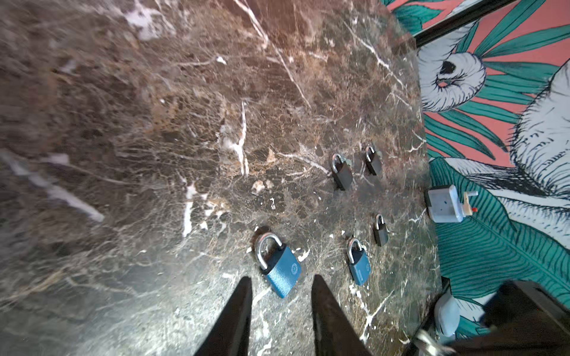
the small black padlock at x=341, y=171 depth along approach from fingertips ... 7.7 inches
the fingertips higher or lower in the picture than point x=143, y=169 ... lower
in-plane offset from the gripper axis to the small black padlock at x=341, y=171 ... right by 3.7 inches and down by 1.6 inches
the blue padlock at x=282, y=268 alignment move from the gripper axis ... right by 0.2 inches and down by 3.4 inches
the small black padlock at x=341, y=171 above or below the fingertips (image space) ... above
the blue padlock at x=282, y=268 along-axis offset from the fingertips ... 3.1 inches
